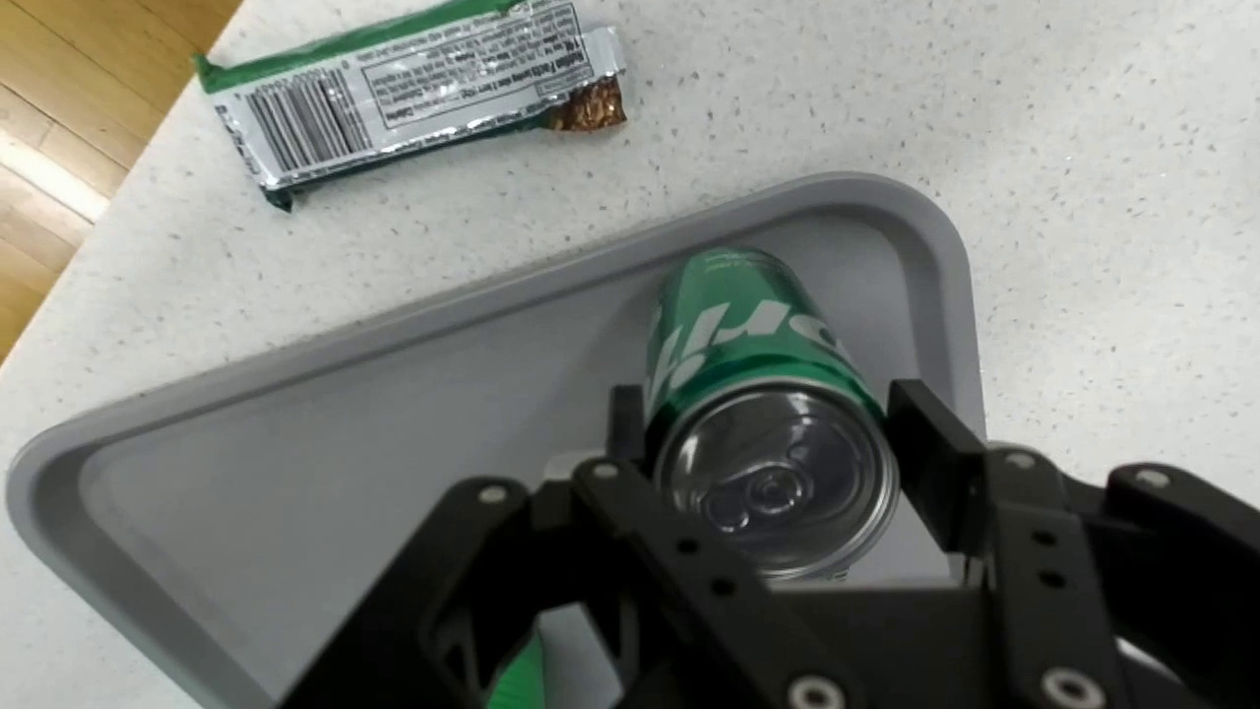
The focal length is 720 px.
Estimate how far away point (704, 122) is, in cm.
25.6
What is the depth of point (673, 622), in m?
0.086
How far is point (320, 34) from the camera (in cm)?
23.5
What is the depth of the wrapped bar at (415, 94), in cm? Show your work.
Physical size ≈ 12.6 cm
Opposite edges: (231, 136), (619, 49)
Size in pixels = sqrt((619 - 231)^2 + (136 - 49)^2) = 398 px
Depth = focal length * physical size / size in pixels = 720 * 12.6 / 398 = 22.8 cm
